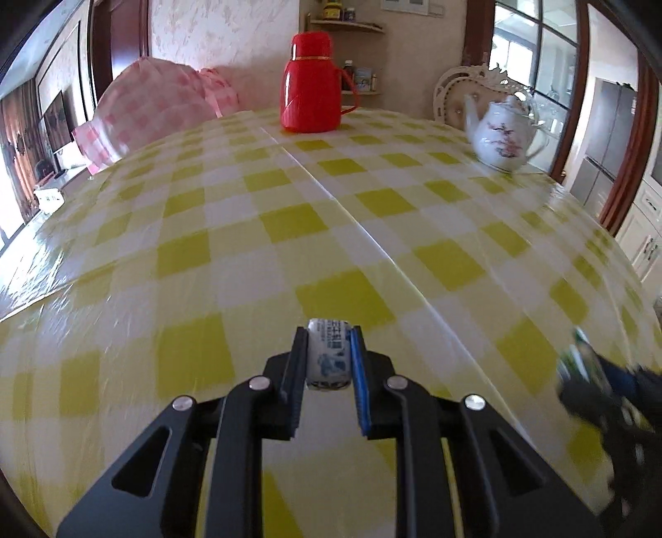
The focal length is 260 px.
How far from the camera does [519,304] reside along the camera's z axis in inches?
7.17

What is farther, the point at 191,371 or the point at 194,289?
the point at 194,289

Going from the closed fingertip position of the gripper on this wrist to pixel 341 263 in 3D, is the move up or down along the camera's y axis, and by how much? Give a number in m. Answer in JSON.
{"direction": "up", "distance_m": 0.042}

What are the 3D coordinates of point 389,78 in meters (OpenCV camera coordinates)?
(0.305, -0.990, 1.000)

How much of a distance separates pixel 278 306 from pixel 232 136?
482mm

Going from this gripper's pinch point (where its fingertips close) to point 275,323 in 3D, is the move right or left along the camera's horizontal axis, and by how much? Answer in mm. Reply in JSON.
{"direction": "left", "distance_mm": 37}

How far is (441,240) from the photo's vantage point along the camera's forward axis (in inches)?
9.41

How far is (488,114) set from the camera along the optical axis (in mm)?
371

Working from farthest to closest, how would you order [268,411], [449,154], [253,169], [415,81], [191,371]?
[415,81]
[449,154]
[253,169]
[191,371]
[268,411]

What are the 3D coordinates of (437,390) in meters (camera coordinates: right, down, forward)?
(0.066, 0.072, 0.134)

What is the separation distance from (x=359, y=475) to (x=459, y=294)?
15.4 centimetres

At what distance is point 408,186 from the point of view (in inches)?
12.53

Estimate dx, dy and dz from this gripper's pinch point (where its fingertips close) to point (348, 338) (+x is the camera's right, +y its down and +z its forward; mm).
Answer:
(9, -5, -18)

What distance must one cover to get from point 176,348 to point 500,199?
1.459 feet

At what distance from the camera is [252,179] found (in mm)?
319

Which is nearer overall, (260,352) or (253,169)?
(260,352)

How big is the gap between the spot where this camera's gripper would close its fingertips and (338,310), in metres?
0.046

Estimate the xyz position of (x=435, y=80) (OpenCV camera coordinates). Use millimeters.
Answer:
(533, -975, 943)

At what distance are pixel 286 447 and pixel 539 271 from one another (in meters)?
0.292

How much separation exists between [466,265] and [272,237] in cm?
18.3

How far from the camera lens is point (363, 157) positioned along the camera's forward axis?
0.387 metres

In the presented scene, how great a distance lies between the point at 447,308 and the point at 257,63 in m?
1.255

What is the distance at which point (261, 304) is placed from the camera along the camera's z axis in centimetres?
17.6

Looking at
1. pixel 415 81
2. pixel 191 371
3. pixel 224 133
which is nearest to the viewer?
pixel 191 371

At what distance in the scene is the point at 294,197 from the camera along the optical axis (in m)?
0.283

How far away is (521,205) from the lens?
320mm

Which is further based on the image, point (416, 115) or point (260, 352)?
point (416, 115)
